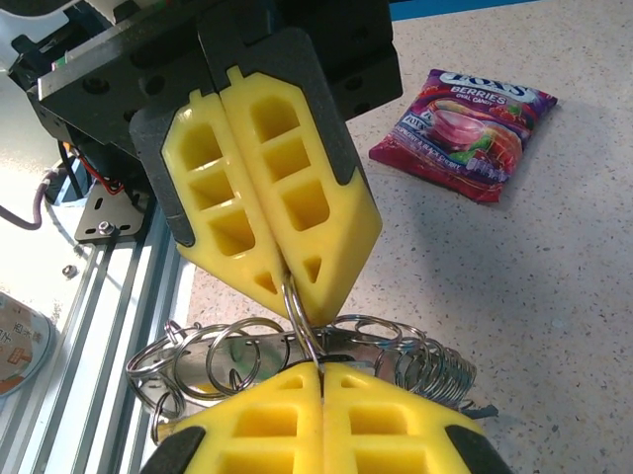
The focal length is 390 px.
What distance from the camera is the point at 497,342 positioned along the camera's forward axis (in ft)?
0.899

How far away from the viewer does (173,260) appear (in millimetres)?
357

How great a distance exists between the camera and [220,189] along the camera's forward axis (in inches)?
4.04

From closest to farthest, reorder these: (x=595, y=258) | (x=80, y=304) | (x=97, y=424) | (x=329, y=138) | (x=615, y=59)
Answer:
(x=329, y=138) → (x=97, y=424) → (x=595, y=258) → (x=80, y=304) → (x=615, y=59)

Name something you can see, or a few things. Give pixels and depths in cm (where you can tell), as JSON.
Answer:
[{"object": "candy bag", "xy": [460, 118], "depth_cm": 36.7}, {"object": "keyring", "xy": [295, 308]}]

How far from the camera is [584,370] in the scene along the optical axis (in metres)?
0.256

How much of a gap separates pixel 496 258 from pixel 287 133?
0.267 m

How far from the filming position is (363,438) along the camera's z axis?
0.060m

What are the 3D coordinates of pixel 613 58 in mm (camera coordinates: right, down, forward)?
(335, -207, 435)

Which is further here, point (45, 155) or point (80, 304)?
point (45, 155)

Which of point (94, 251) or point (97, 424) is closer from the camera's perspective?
point (97, 424)

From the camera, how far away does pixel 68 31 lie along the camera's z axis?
29.6cm

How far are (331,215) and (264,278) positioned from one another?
0.078ft

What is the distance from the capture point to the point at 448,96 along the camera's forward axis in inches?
15.05

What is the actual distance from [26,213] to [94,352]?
0.209 m

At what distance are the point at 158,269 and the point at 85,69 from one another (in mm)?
272

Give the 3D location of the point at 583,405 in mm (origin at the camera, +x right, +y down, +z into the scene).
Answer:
(169, 105, 245)

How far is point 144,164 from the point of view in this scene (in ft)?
0.340
